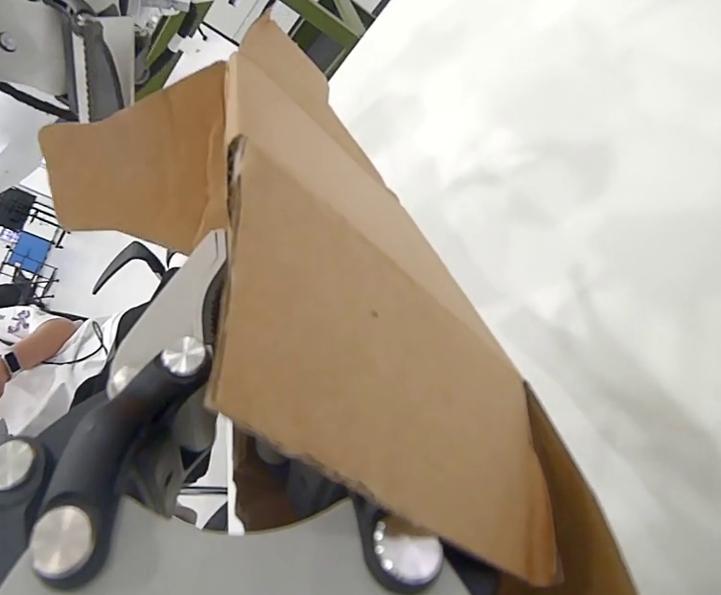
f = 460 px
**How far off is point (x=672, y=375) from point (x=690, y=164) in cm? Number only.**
9.7

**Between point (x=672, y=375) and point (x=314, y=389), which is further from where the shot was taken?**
point (x=672, y=375)

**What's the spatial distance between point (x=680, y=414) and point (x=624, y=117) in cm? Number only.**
15.0

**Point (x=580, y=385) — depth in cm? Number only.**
24.7

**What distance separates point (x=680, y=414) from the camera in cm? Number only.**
21.5

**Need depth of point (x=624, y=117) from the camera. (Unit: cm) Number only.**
26.1

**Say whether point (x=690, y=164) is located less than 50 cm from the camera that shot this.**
Yep

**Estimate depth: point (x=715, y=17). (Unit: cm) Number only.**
23.6

